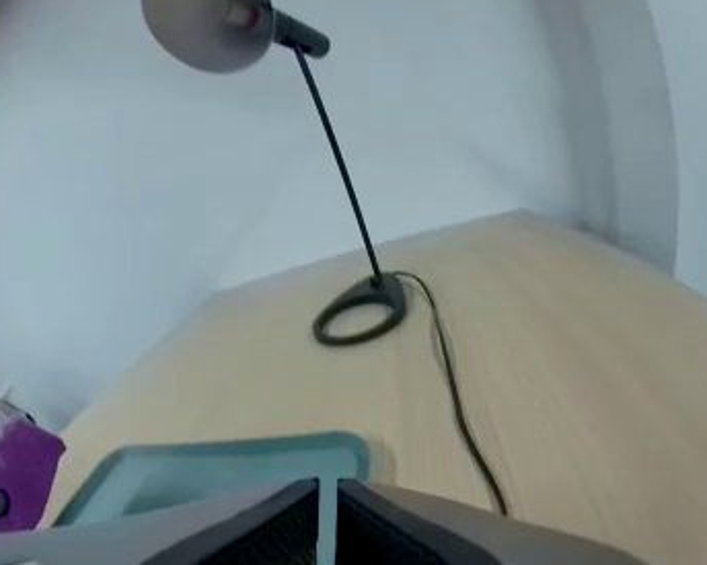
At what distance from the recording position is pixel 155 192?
85.3cm

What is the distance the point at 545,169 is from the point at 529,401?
0.750 metres

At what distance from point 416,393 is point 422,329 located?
0.379ft

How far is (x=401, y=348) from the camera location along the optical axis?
353 mm

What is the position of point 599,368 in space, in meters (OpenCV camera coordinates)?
(0.216, 0.067, 0.226)

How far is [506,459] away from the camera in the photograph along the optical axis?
182mm

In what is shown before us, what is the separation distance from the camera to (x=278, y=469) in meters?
0.225

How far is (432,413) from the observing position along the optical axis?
0.245 metres

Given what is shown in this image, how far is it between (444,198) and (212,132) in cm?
64.7

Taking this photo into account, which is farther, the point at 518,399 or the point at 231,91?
the point at 231,91

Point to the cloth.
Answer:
[1, 473]

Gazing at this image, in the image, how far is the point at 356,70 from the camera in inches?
28.17

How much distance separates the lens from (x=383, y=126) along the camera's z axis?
29.84 inches

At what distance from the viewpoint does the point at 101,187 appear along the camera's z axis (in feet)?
2.795

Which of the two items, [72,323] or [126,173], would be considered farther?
[72,323]

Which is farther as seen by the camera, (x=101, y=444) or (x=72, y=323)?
(x=72, y=323)

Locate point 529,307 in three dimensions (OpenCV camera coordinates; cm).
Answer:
(21.3, 2.5, 35.0)

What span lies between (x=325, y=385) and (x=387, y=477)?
145 mm
